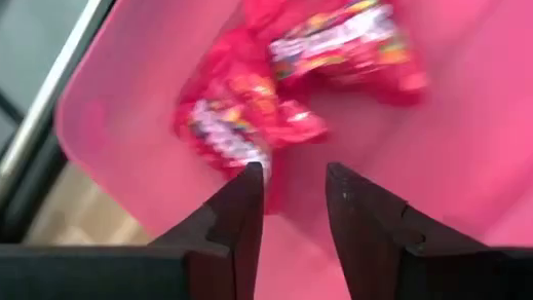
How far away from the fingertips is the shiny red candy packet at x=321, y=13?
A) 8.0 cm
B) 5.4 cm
A) 8.0 cm
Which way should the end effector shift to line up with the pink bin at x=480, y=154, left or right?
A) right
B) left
A) right
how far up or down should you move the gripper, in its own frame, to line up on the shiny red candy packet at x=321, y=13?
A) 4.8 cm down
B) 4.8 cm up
B) 4.8 cm up
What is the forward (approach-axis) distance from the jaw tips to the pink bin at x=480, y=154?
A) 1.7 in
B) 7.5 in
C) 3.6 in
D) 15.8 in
A) 1.7 in
